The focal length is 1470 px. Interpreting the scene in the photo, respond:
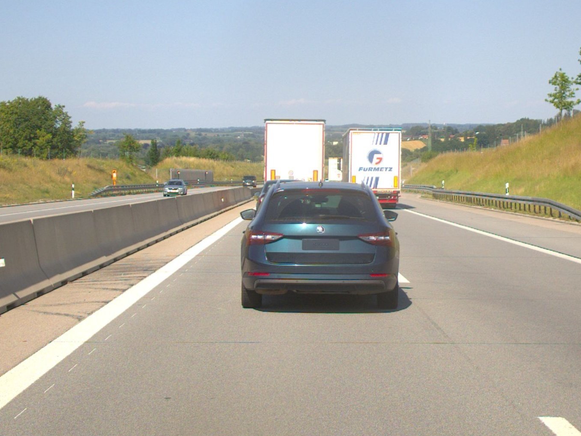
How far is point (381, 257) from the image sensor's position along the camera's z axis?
14630 mm

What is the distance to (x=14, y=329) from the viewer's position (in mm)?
14890

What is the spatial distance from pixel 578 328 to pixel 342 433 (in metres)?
6.60

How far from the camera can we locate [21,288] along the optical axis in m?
17.9

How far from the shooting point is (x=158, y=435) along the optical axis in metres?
8.69

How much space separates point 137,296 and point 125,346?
5203mm

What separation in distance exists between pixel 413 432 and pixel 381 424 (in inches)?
17.9

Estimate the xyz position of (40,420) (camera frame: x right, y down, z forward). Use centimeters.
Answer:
(-155, 124, 914)

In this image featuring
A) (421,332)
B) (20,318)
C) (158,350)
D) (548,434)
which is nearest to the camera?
(548,434)

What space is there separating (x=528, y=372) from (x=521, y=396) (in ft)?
4.26

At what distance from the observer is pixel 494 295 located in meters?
18.7

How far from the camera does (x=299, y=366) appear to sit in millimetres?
11733

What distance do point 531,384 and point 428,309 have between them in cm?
595

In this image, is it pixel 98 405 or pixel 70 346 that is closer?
pixel 98 405

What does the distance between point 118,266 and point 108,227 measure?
1.79m

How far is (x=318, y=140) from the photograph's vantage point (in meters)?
61.7

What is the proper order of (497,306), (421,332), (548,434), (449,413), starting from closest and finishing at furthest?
1. (548,434)
2. (449,413)
3. (421,332)
4. (497,306)

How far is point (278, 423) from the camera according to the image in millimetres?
9095

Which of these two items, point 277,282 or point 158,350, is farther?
point 277,282

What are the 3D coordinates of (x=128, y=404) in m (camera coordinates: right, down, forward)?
(-1.08, 1.23, 9.85)

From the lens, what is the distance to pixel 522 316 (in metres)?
16.0

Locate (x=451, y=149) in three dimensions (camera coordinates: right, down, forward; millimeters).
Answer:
(7745, -3258, 70733)

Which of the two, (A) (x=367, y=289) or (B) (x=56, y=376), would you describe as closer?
(B) (x=56, y=376)
